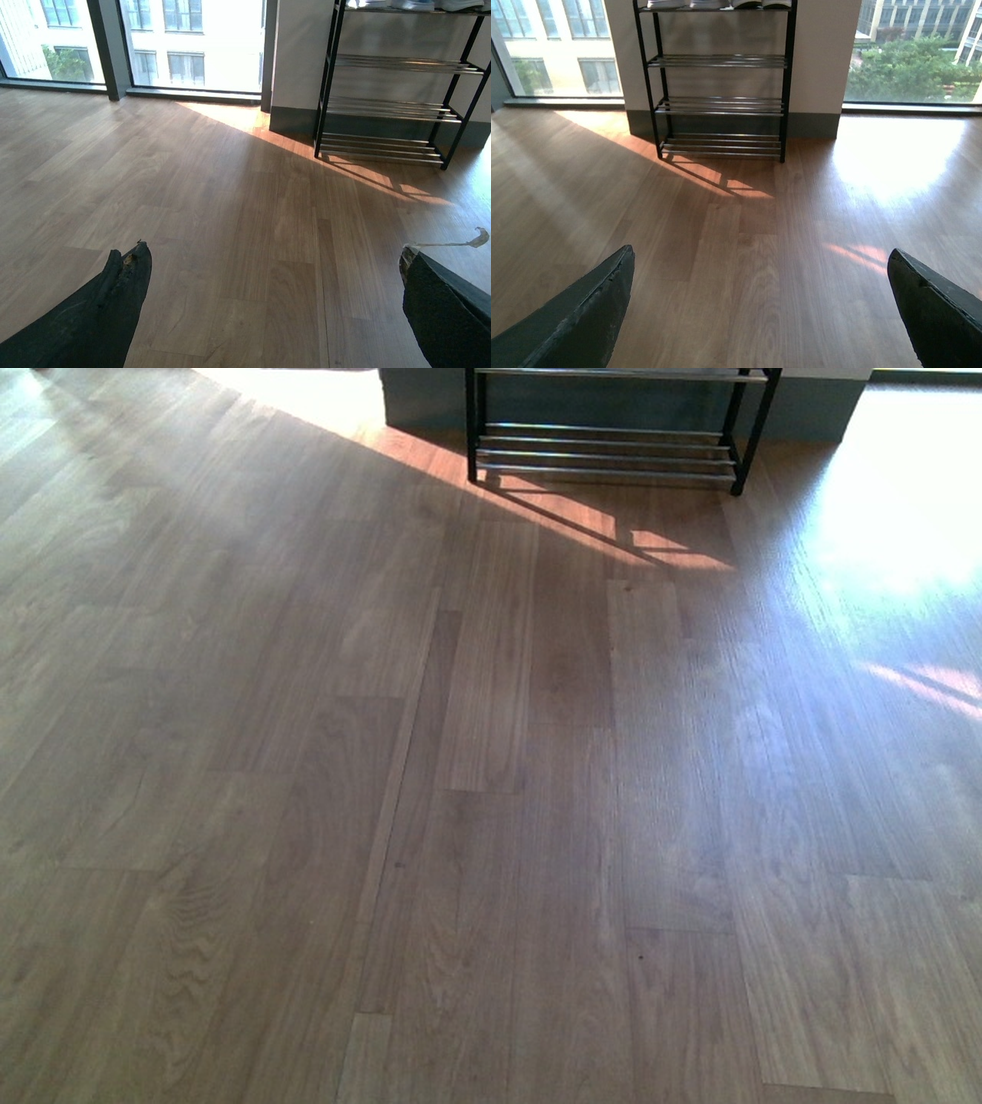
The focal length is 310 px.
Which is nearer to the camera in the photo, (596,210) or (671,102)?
(596,210)

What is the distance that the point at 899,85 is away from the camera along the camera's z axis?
1.535m

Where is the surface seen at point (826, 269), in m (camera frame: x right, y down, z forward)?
(0.218, 0.198, 0.739)

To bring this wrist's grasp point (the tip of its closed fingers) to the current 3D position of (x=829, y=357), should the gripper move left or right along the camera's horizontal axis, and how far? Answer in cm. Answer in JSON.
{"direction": "right", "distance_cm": 16.6}

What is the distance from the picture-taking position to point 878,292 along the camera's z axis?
68.4 centimetres

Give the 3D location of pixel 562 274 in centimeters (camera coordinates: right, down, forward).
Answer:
(-41.6, 20.9, 72.5)

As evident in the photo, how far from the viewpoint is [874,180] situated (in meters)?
1.080

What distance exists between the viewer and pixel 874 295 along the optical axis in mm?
679

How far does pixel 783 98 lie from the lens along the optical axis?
3.819 feet

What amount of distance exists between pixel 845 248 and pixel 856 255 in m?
0.031

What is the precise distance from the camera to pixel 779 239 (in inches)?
32.46

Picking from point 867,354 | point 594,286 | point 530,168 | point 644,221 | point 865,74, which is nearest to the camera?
point 594,286

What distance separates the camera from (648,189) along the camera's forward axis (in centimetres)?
102.5

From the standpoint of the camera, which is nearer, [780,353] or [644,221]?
[780,353]

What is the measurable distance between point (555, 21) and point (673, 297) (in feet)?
5.126

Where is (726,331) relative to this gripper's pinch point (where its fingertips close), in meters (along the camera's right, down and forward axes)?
(-0.029, 0.266, 0.510)

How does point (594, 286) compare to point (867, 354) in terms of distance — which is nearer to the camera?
point (594, 286)

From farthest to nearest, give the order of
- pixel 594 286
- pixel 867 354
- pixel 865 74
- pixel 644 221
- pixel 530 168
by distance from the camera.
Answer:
pixel 865 74, pixel 530 168, pixel 644 221, pixel 867 354, pixel 594 286

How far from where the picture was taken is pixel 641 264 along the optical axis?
2.469ft

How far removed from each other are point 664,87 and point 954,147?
4.152 ft

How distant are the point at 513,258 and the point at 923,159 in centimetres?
142.4

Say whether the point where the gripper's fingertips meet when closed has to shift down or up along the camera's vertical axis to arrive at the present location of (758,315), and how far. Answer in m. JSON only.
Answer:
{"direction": "down", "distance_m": 0.247}

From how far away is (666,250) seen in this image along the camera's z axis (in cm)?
79.1

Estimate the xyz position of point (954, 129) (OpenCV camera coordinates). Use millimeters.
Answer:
(1054, -285, 1468)

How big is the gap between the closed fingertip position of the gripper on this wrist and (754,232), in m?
0.756

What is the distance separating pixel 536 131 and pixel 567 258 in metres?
0.992

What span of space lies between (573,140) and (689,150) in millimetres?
538
